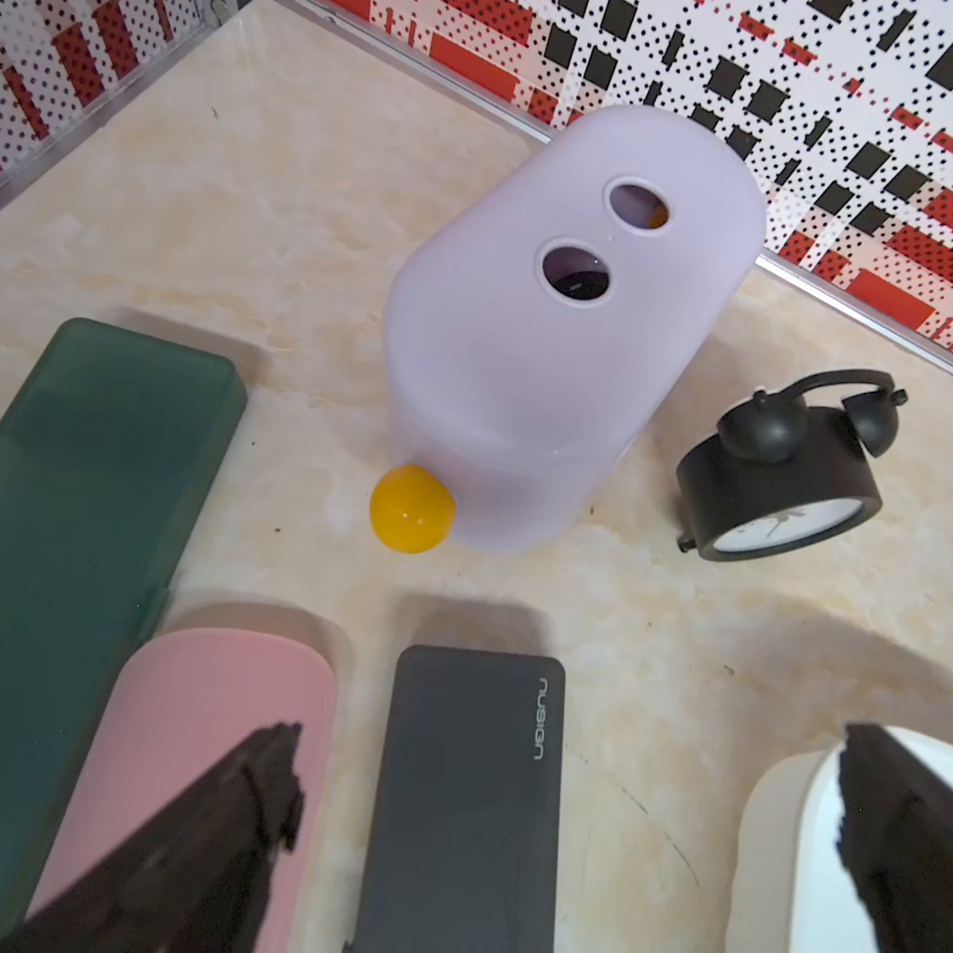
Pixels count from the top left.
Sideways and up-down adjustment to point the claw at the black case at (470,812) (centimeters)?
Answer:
Left 3.4 centimeters, down 12.6 centimeters
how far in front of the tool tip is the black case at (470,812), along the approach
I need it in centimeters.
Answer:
6.8 centimeters
